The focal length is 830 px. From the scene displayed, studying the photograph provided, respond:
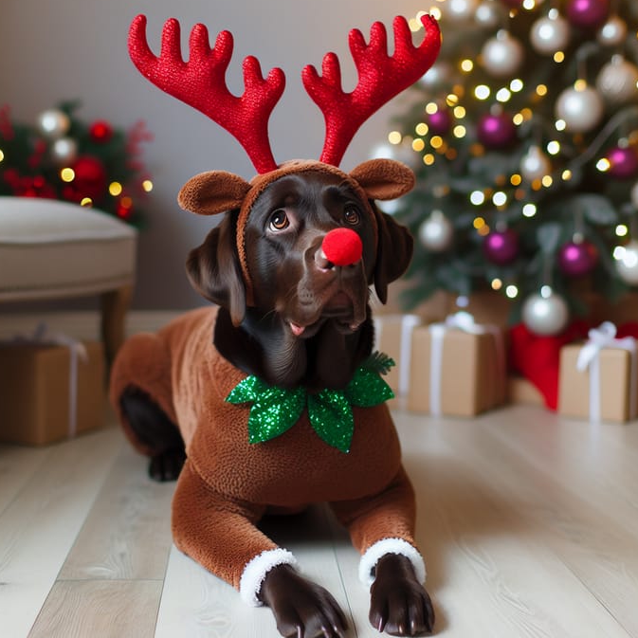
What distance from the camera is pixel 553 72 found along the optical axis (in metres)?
2.77

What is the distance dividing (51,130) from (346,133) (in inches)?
78.6

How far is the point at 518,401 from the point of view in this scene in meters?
2.79

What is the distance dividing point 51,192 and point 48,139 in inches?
9.7

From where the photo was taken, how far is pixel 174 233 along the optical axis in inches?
139

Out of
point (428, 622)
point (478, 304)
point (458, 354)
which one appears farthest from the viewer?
point (478, 304)

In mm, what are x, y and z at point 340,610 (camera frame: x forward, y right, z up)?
(1131, 30, -397)

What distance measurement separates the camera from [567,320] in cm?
263

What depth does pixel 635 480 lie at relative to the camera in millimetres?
1893

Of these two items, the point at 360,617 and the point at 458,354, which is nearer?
the point at 360,617

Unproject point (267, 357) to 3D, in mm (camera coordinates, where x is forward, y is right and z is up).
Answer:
(1329, -82, -62)

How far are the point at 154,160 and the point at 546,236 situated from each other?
1.70m

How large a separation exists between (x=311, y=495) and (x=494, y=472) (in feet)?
2.39

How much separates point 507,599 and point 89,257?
1672mm

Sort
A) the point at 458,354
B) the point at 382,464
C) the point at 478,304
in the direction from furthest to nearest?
the point at 478,304
the point at 458,354
the point at 382,464

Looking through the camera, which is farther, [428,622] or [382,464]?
[382,464]

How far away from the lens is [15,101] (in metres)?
3.42

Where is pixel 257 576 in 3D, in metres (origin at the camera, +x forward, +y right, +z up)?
(1.18, -0.09, -0.37)

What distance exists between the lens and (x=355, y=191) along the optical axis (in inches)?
51.3

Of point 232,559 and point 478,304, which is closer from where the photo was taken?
point 232,559

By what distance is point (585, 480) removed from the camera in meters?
1.89

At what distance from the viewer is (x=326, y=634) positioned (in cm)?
108

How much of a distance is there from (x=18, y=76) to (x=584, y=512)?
2.84m
